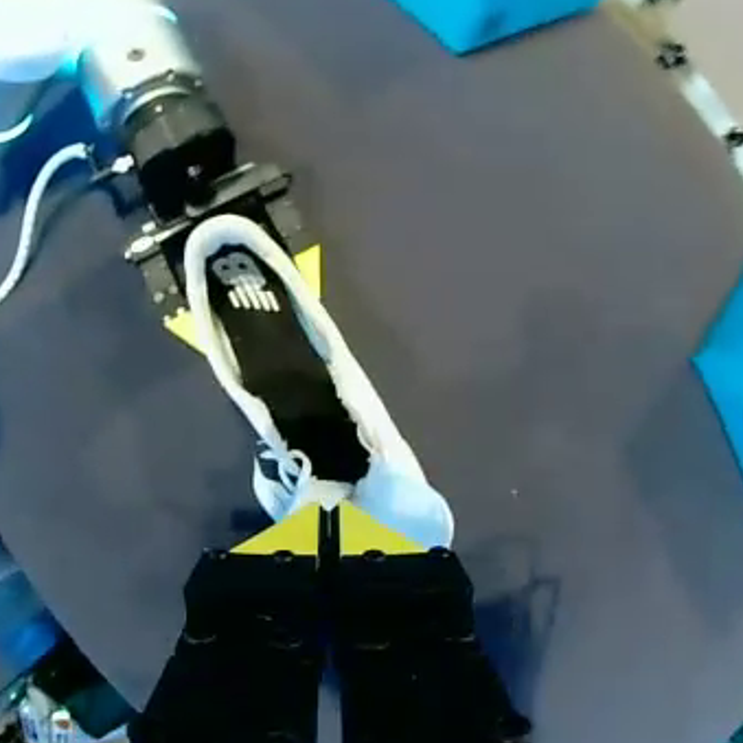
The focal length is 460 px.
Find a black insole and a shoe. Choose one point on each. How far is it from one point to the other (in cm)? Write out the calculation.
Black insole: at (283, 371), depth ~ 31.3 cm
Shoe: at (332, 448), depth ~ 29.2 cm
Offset across the image ~ 5.8 cm
Depth offset = 31.3 - 29.2 = 2.1 cm
Total distance = sqrt(offset across the image**2 + depth offset**2) = sqrt(5.8**2 + 2.1**2) = 6.2 cm
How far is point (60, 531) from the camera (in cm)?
31.8
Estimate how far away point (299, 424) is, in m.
0.299
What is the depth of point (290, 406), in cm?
30.4
